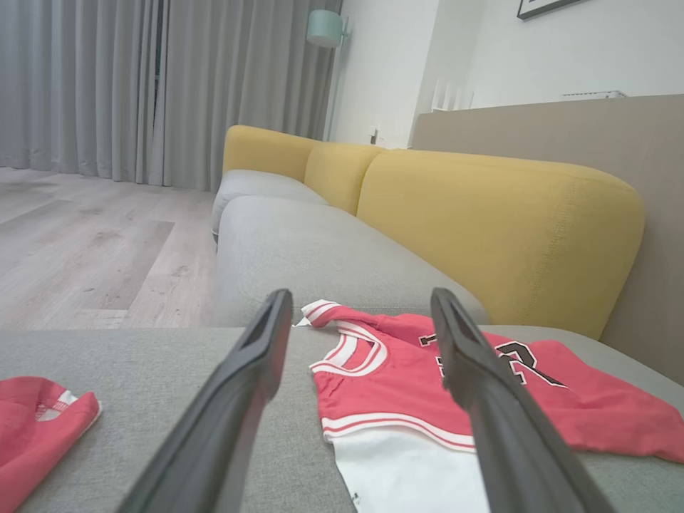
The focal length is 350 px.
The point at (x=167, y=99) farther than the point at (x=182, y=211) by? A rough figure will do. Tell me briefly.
Around 0.6 m, I think.
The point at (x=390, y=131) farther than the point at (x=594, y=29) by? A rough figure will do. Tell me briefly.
Around 0.9 m, I think.
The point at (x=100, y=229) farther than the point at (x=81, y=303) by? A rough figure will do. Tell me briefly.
Around 0.7 m, I think.
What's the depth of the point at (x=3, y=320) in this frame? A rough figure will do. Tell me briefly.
Roughly 0.9 m.
